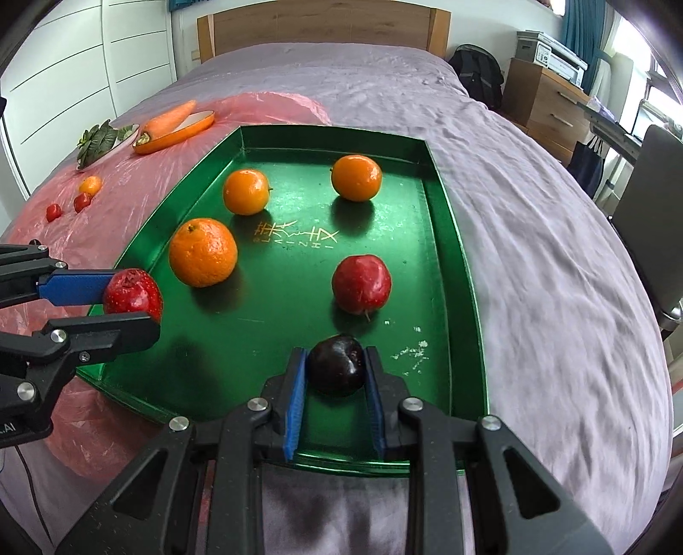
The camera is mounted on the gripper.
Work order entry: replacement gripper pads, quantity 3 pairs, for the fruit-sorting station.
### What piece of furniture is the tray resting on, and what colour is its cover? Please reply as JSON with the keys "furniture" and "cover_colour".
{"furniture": "bed", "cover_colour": "greyish lavender"}

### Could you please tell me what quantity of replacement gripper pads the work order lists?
The work order lists 3 pairs of replacement gripper pads.

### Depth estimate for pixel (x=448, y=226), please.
6.6 in

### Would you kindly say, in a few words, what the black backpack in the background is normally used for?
Carrying personal belongings

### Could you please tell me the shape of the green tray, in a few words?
Rectangular with raised edges

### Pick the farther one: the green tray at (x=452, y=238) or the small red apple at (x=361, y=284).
the green tray

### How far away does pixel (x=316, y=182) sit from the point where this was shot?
9.2 in

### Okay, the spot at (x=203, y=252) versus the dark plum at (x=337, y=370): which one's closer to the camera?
the dark plum

